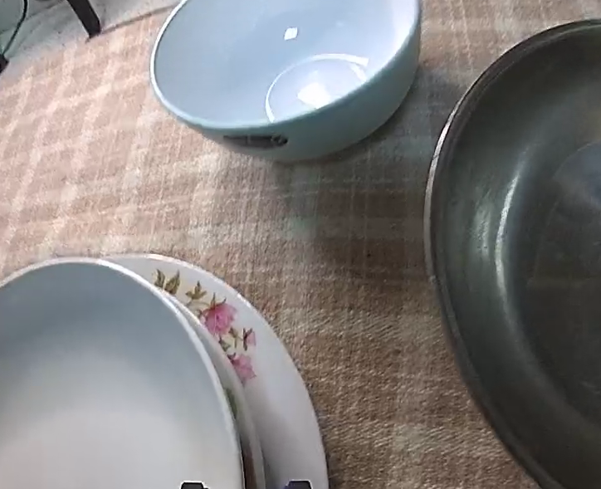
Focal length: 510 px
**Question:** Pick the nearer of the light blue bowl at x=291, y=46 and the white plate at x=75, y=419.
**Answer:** the white plate

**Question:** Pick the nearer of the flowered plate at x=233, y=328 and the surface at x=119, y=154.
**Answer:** the flowered plate at x=233, y=328

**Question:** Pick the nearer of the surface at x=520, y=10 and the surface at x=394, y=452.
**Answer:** the surface at x=394, y=452

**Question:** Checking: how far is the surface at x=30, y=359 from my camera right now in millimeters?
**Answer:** 205 millimetres

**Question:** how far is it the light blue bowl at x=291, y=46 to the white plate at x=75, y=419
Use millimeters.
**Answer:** 192 millimetres

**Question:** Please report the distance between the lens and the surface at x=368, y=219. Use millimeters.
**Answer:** 210 millimetres

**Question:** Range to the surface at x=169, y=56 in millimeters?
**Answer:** 210 millimetres

